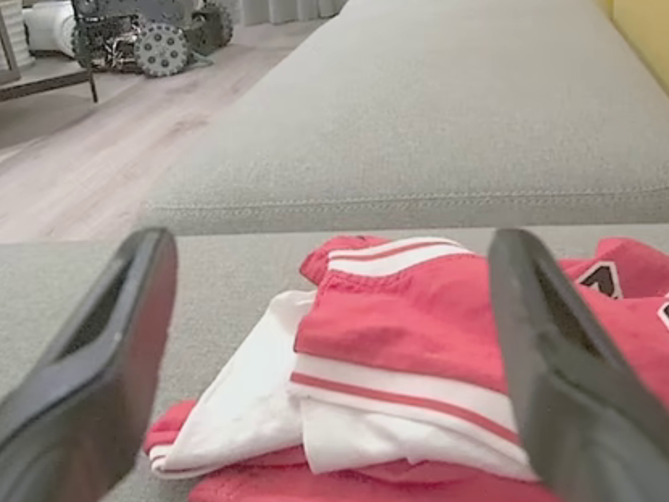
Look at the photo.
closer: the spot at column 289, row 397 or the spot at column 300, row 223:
The spot at column 289, row 397.
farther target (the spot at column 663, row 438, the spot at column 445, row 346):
The spot at column 445, row 346.
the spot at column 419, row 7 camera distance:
1420 mm.
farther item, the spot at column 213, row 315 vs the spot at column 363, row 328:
The spot at column 213, row 315.
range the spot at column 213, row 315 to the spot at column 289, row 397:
140 mm.
